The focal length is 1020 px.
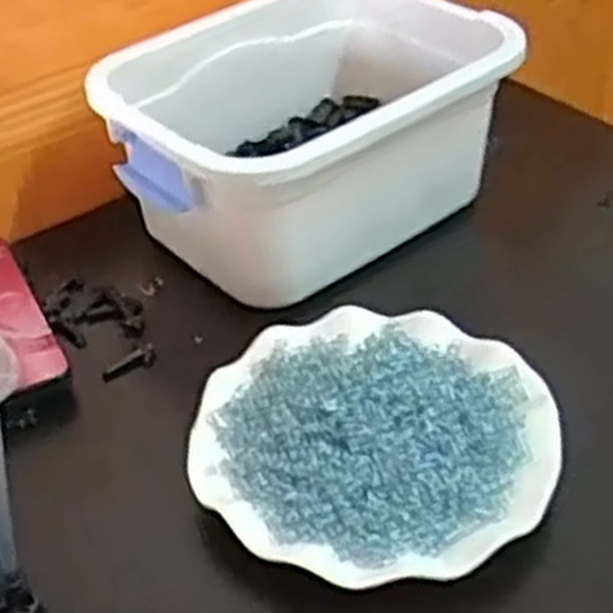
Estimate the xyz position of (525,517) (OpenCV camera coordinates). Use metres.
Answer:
(0.103, 0.099, 0.485)

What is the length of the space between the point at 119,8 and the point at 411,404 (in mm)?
347

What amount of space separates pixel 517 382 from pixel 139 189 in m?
0.249

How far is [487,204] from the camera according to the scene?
2.429ft

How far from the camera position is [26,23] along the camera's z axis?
64.1 centimetres

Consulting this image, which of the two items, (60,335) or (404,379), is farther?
(60,335)

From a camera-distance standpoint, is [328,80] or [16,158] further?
[328,80]

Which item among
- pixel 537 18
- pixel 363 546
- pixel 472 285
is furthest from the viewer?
pixel 537 18

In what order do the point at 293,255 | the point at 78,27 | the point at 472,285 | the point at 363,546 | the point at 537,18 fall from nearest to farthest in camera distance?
the point at 363,546
the point at 293,255
the point at 78,27
the point at 472,285
the point at 537,18

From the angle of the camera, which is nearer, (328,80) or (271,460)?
(271,460)

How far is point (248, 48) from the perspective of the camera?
2.311 ft

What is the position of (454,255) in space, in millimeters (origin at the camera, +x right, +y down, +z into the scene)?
(109, -38, 762)

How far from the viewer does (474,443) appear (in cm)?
51.2

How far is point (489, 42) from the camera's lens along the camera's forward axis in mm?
662

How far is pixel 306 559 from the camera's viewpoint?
1.559 feet

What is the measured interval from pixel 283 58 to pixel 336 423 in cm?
31.8

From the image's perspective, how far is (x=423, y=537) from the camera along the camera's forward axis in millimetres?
477

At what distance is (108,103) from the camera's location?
61.0 centimetres

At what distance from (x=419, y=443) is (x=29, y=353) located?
0.237m

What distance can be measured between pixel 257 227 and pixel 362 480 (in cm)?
17.1

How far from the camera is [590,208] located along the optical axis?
0.697m

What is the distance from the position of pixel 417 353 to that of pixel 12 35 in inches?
12.85

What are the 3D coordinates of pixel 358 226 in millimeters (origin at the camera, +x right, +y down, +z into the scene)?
(31, -48, 615)
